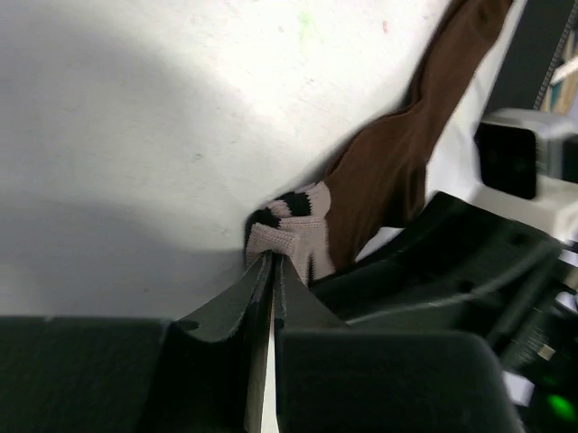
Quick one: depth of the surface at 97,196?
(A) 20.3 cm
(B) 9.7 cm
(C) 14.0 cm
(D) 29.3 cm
(B)
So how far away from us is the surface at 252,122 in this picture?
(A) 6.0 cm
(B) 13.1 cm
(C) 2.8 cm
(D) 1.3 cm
(B)
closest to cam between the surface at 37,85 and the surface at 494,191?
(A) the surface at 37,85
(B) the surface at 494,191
(A)
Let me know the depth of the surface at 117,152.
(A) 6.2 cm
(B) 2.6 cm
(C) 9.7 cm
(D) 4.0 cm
(C)
